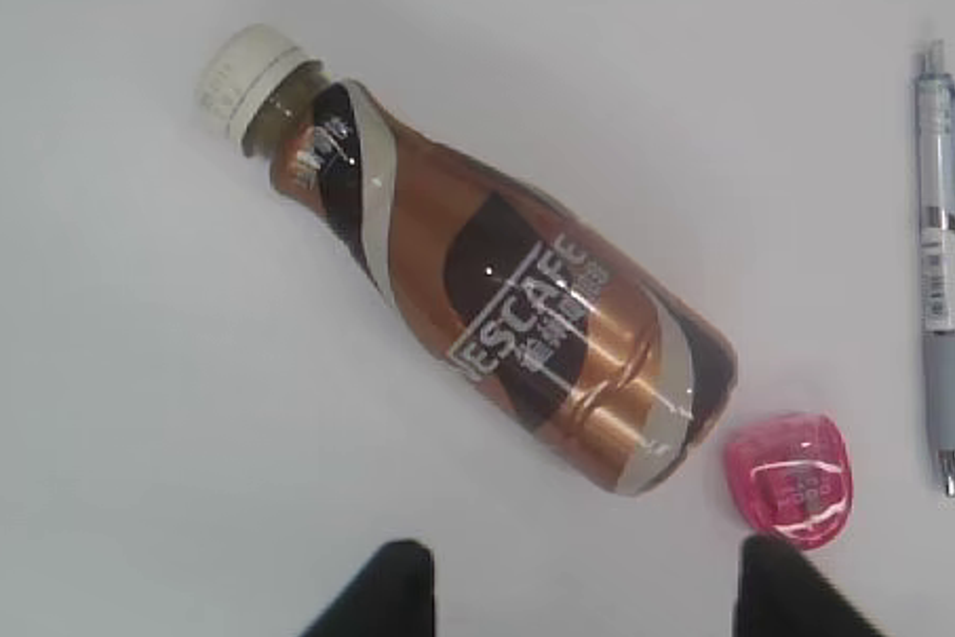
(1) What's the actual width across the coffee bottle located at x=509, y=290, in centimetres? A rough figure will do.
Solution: About 5 cm, judging by the image.
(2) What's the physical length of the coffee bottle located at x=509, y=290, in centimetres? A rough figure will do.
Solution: Looks like 16 cm.
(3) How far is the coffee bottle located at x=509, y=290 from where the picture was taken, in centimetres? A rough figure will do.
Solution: I'd say 27 cm.
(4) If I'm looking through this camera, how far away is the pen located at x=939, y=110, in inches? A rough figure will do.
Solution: 13 in or so.
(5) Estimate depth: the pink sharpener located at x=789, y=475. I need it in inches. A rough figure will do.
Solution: The pink sharpener located at x=789, y=475 sits about 13 in away.
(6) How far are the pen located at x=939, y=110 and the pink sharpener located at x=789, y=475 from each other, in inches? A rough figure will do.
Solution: That's roughly 5 in.
